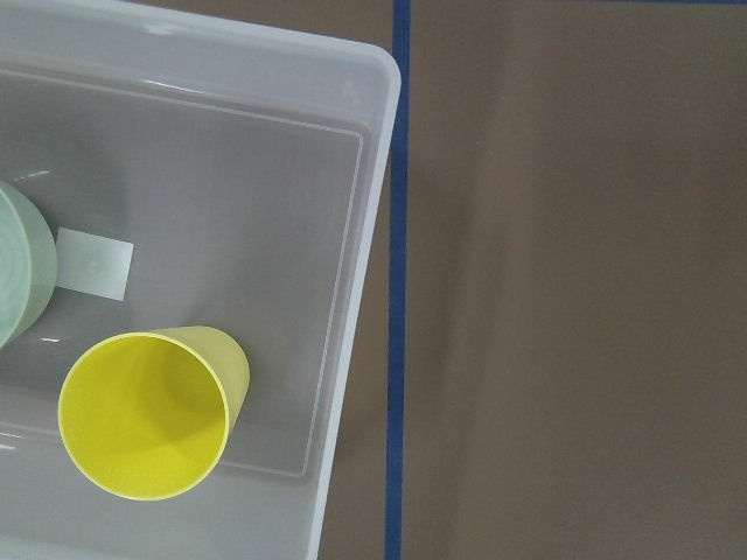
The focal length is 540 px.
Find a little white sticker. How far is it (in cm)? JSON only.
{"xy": [95, 263], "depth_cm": 32.0}
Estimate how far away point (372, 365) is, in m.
0.323
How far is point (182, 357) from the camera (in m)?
0.321
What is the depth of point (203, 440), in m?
0.294
